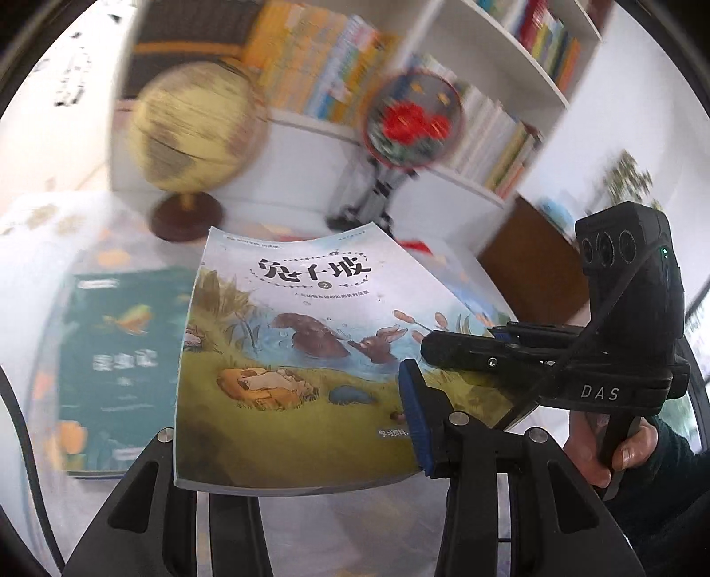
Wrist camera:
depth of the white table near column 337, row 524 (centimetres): 18.5
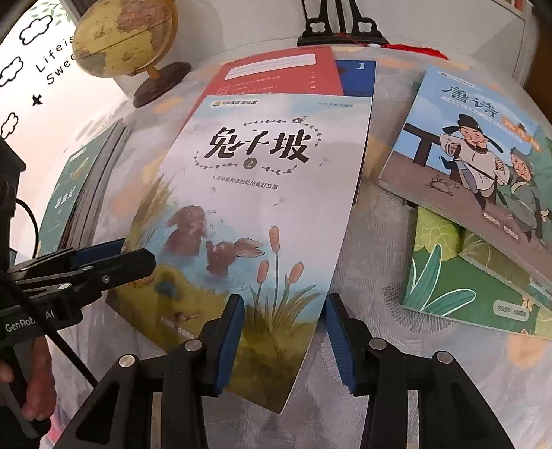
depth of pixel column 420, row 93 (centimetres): 15.4
